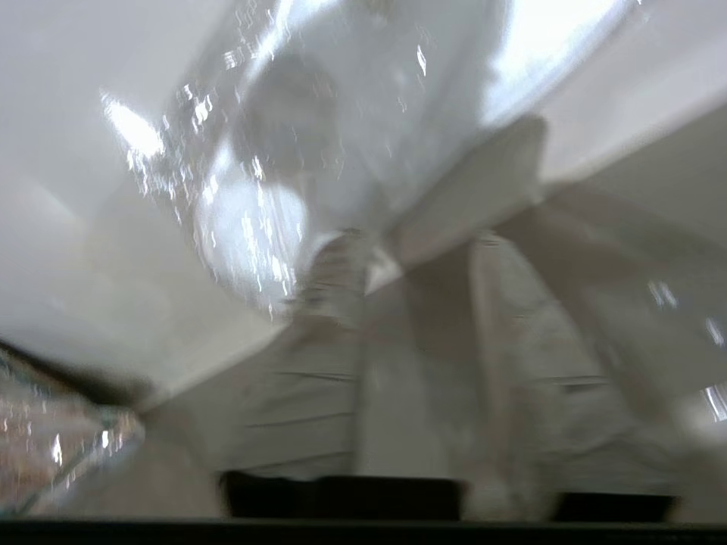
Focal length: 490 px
### What depth would a depth sensor at the camera report for the surface at [364, 45]?
21.6 cm, roughly.

### Estimate the distance from the camera to the surface at [722, 79].
21.7 cm.

### how far away is the surface at [656, 71] from the camera in this shot
The camera is 21.6 cm from the surface at [656, 71].

